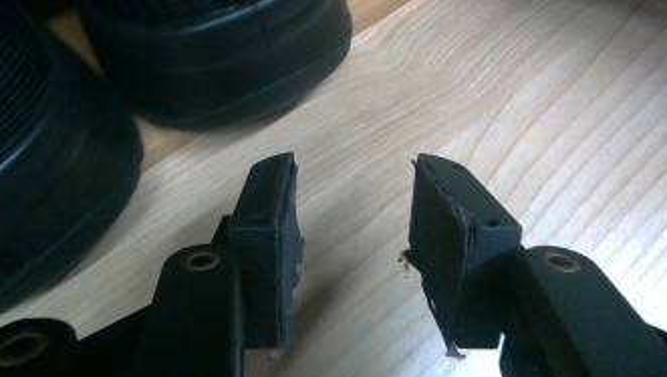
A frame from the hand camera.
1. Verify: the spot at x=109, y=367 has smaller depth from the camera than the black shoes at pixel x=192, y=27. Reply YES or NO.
YES
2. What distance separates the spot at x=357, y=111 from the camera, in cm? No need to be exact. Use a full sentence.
In camera coordinates, the spot at x=357, y=111 has a depth of 16 cm.
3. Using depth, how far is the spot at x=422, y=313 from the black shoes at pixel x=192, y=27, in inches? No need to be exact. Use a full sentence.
The estimated distance from the black shoes at pixel x=192, y=27 to the spot at x=422, y=313 is 4 in.
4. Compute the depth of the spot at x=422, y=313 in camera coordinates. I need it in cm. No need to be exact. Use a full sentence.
In camera coordinates, the spot at x=422, y=313 has a depth of 13 cm.
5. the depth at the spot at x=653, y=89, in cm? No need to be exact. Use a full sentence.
The spot at x=653, y=89 is at a depth of 17 cm.
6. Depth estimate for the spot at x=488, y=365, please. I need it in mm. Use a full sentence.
In camera coordinates, the spot at x=488, y=365 has a depth of 128 mm.
